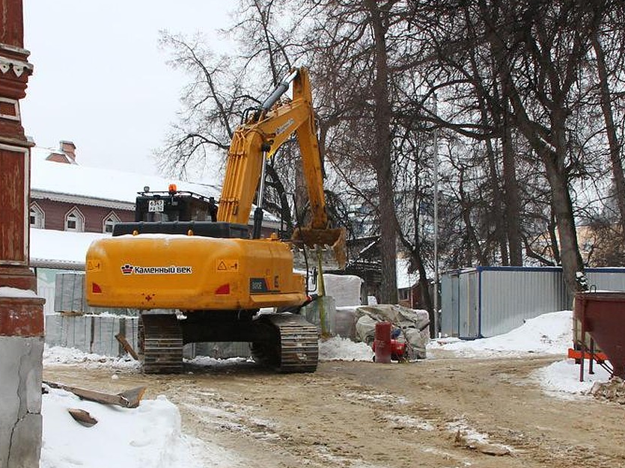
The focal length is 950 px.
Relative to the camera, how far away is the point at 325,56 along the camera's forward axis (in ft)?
58.2

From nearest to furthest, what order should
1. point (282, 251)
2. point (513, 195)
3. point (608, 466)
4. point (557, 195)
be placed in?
point (608, 466) → point (282, 251) → point (557, 195) → point (513, 195)

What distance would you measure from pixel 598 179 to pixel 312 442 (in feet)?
71.6

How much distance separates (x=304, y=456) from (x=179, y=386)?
15.6ft

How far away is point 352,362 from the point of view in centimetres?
1764

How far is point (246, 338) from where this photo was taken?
1581 cm

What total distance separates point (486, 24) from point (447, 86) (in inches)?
178

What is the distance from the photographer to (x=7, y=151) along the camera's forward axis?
640 centimetres

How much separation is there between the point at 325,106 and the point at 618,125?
23.6 feet

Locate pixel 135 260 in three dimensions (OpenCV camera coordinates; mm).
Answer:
(-2612, 391, 13933)

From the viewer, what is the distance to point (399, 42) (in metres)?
15.1

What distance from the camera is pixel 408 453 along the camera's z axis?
330 inches

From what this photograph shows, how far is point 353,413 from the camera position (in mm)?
10753

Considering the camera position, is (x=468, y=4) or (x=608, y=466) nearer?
(x=608, y=466)

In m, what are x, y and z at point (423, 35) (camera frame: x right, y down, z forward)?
(1.60, -2.88, 13.94)

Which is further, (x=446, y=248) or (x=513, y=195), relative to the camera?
(x=446, y=248)

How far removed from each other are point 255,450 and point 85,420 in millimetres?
1730

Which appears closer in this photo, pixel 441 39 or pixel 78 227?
pixel 441 39

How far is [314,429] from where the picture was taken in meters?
9.55

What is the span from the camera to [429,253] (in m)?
43.7

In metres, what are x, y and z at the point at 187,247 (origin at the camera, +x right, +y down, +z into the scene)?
(-1.82, 0.19, 13.82)

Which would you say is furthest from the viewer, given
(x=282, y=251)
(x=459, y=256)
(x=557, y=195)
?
(x=459, y=256)

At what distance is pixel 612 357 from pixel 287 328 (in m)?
4.92
